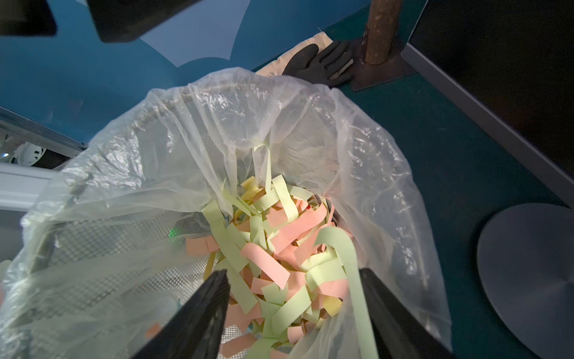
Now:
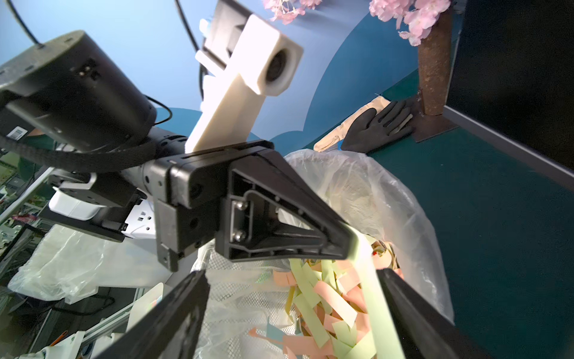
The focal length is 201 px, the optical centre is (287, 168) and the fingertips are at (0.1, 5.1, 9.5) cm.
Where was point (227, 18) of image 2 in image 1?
out of view
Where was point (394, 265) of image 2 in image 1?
[329, 219]
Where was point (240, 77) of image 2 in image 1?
out of view
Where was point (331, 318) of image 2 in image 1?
[260, 280]
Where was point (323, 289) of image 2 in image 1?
[251, 251]
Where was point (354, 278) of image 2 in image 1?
[287, 235]
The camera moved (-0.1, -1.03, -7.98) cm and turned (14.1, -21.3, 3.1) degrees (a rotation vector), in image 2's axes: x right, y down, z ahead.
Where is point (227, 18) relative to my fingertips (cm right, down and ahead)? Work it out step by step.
In image 1: out of view, so can't triangulate
Depth ≈ 9.9 cm
Right of the camera ≈ -2.9 cm
Down from the camera ≈ -6.8 cm
From the fingertips = (right, down, depth) - fingertips = (-2.9, -6.8, 9.9) - (0.1, 5.1, 9.5) = (-3.0, -11.9, 0.4) cm
Between the fingers? no
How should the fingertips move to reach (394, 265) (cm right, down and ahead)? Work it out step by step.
In image 1: (329, 219)
Lens distortion: small
Without the rotation = (329, 219) rotated by (-14.1, 21.3, -3.1) degrees = (435, 287)
Shift in x = 435 - 394 = 41 px
Pixels from centre = 435 - 287 = 148 px
Depth = (focal length · move right - pixels from centre · move ahead) / shift = (201 · (-0.1) - 148 · (-7.98)) / 41 = (-20.1 - (-1181.04)) / 41 = 1160.94 / 41 = 28.3 cm
Right of the camera ≈ 15.1 cm
Down from the camera ≈ 12.8 cm
From the fingertips = (right, down, depth) - fingertips = (15.1, 12.8, 28.3) - (0.1, 5.1, 9.5) = (15.0, 7.7, 18.8) cm
Between the fingers? no
